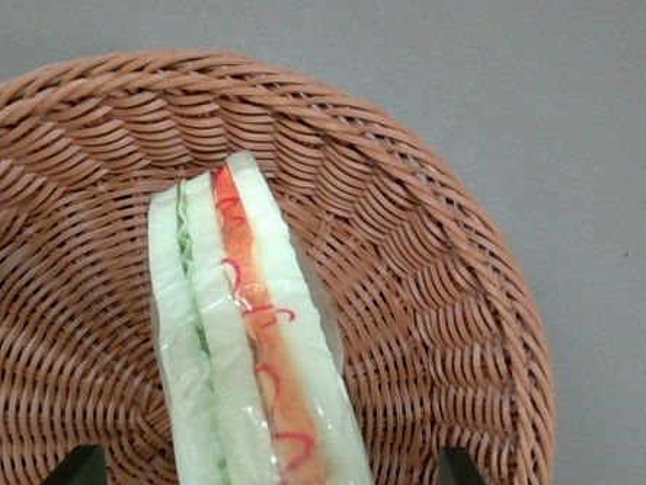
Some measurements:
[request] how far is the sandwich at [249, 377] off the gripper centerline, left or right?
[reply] left by 0.7 centimetres
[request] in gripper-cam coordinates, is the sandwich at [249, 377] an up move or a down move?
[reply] up
